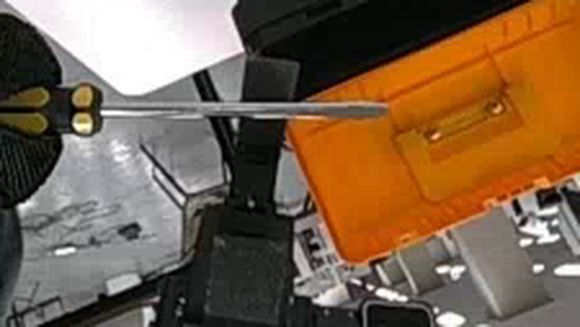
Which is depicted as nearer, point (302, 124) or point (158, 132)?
point (302, 124)

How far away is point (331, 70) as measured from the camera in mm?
581

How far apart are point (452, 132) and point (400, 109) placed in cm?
5.8

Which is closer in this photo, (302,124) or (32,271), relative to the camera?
(302,124)

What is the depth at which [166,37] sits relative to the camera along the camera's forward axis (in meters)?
0.645

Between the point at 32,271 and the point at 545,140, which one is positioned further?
the point at 32,271

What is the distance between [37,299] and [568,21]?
734.4 cm

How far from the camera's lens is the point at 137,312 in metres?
1.646

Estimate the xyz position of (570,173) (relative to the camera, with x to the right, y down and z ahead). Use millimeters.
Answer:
(265, 8, 561)

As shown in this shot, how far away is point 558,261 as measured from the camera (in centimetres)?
715.4

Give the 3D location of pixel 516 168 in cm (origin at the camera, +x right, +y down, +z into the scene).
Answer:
(22.8, 0.3, 59.5)

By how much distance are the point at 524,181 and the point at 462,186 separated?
0.058m

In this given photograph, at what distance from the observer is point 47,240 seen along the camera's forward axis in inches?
175.97

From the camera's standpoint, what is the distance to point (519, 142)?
1.970ft

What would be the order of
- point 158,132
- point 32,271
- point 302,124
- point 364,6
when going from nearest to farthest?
point 364,6, point 302,124, point 158,132, point 32,271

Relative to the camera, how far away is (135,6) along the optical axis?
1.827 feet

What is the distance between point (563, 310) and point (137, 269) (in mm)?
5038

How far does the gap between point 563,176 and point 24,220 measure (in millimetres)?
3761

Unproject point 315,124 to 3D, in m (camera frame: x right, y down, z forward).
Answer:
(0.027, -0.044, 0.626)

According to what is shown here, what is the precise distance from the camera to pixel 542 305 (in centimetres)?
685.4

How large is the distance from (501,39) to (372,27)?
150 mm

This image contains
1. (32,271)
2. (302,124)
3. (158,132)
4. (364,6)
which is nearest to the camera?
(364,6)

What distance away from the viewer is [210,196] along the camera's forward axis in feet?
11.221
